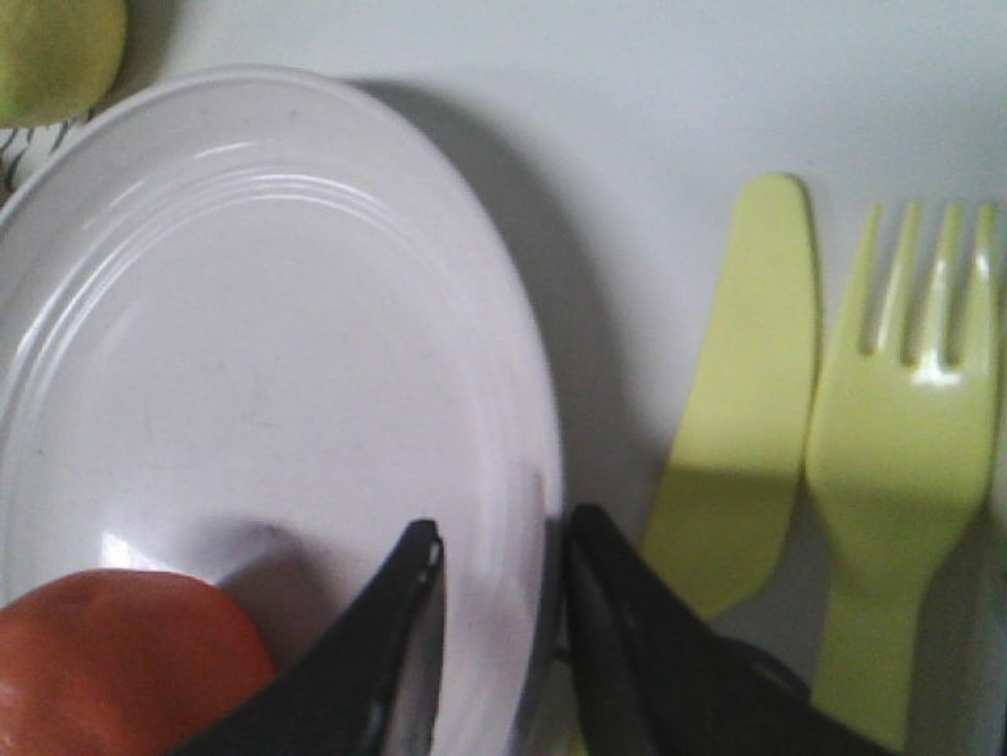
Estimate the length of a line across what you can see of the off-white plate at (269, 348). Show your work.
Actual size ≈ 12.8 cm
Edge pixels: (281, 70), (281, 659)
Size in pixels = 659 − 70 = 589 px
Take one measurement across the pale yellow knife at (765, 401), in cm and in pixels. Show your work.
Actual size ≈ 2.0 cm
Edge pixels: (694, 382), (809, 414)
Size in pixels = √((809 − 694)² + (414 − 382)²) = 119 px
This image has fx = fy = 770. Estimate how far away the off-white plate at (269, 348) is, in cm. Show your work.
Depth = focal length × actual size / size in pixels = 770 × 12.8 / 589 = 16.7 cm
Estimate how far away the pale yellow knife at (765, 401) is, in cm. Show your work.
Depth = focal length × actual size / size in pixels = 770 × 2.0 / 119 = 12.9 cm
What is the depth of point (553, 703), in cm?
14.2
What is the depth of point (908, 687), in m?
0.114
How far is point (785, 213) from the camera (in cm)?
13.8
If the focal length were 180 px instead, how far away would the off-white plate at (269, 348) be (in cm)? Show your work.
Depth = focal length × actual size / size in pixels = 180 × 12.8 / 589 = 3.9 cm
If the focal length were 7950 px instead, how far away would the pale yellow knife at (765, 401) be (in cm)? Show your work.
Depth = focal length × actual size / size in pixels = 7950 × 2.0 / 119 = 133.6 cm
